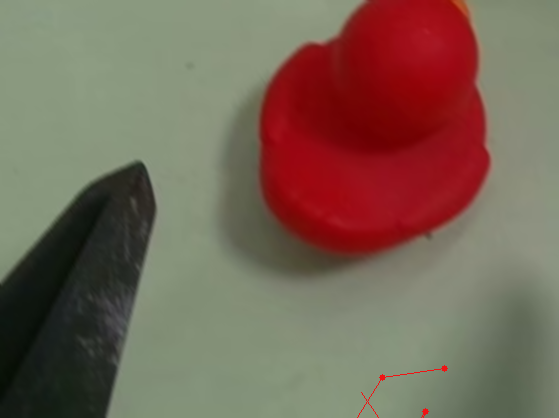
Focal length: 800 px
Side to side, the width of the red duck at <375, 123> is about 0.043 metres.
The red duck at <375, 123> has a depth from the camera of 0.143 metres.
